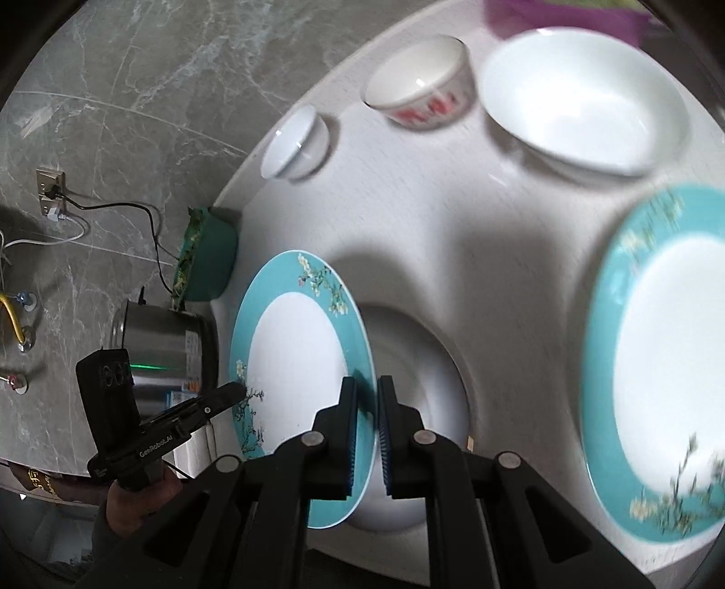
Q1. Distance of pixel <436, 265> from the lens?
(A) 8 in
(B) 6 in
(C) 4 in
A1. (A)

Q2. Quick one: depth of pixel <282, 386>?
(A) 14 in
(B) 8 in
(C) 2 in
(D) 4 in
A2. (B)

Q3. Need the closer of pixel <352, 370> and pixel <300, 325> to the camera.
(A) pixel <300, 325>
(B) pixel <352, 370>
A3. (B)

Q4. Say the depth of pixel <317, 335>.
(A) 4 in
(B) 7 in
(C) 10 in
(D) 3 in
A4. (B)

